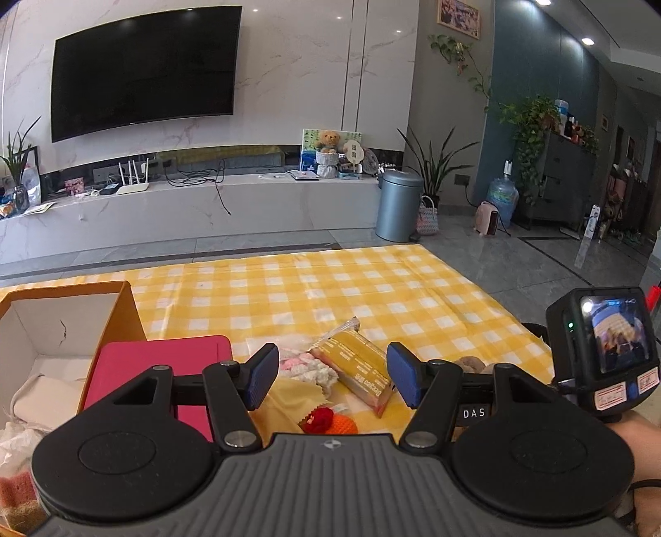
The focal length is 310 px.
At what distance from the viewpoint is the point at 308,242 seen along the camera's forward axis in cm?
160.8

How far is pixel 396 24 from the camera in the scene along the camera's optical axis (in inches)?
56.85

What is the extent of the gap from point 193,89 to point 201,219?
2.340 ft

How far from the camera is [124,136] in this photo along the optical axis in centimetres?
132.7

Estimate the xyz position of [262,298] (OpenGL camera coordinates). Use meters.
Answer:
(-0.106, -0.032, -0.468)

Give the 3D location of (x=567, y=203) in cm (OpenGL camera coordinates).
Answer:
(231.2, 72.8, -230.9)

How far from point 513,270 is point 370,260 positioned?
133.7 cm

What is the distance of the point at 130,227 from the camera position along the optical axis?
1.385 m

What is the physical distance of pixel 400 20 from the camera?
143.5 cm

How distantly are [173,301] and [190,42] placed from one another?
4.944 ft

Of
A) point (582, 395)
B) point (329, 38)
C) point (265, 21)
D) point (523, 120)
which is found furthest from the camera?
point (523, 120)

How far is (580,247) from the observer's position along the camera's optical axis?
7.020ft

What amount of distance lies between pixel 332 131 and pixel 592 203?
305.2 centimetres

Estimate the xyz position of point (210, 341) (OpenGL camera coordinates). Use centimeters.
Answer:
(-9.4, -5.0, -22.5)

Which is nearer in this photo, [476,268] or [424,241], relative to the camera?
[476,268]

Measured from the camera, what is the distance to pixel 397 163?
1.964 metres

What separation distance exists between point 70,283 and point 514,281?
70.02 inches

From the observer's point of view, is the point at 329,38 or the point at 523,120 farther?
the point at 523,120

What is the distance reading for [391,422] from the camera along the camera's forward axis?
29.4 cm

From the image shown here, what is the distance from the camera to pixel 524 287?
138.4 cm

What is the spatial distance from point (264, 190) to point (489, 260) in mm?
1325

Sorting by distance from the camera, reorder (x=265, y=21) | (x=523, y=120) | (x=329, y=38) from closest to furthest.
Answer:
(x=265, y=21) → (x=329, y=38) → (x=523, y=120)

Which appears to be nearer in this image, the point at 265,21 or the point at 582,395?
the point at 582,395
